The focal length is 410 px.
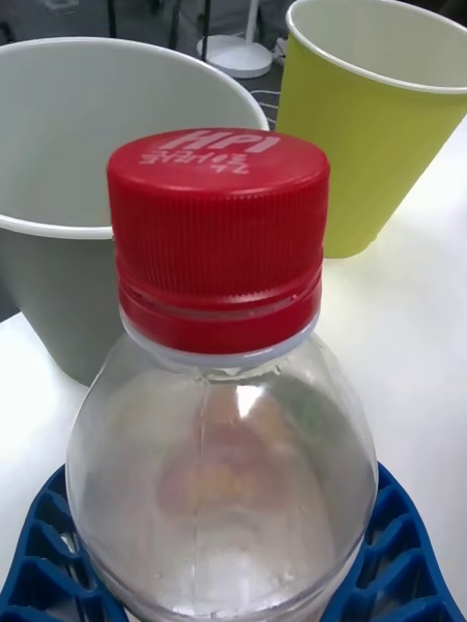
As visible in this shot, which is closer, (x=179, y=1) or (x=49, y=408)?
(x=49, y=408)

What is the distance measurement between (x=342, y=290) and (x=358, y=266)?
0.052 meters

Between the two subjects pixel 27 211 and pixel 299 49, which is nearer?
pixel 27 211

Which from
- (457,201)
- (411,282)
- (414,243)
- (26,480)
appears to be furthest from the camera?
(457,201)

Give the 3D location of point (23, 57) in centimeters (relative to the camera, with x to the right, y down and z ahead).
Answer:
(-14.8, -17.8, 28.0)

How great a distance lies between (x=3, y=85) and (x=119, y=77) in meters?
0.085

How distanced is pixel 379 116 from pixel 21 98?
0.952ft

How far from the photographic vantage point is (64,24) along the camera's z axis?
2.359m

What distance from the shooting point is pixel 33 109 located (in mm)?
303

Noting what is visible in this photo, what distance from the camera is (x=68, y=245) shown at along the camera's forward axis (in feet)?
0.636

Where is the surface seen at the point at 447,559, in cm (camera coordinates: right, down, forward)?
(17.6, 20.4, 33.5)

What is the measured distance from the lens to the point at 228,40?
2.595 m

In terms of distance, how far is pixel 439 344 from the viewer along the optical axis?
470 millimetres

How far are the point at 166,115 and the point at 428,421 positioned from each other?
379mm

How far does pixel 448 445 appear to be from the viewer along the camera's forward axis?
1.298 feet

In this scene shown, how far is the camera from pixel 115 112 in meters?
0.337

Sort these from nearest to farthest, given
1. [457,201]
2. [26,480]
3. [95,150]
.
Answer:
[26,480]
[95,150]
[457,201]

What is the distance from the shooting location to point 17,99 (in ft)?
0.952

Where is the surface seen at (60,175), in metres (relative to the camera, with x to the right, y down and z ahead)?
(-0.152, -0.119, 0.352)

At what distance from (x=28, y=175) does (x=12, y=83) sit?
6.8 centimetres

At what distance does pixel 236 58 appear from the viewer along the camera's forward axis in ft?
8.043

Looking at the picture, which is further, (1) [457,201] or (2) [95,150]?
(1) [457,201]

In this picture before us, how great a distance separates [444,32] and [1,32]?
2627mm
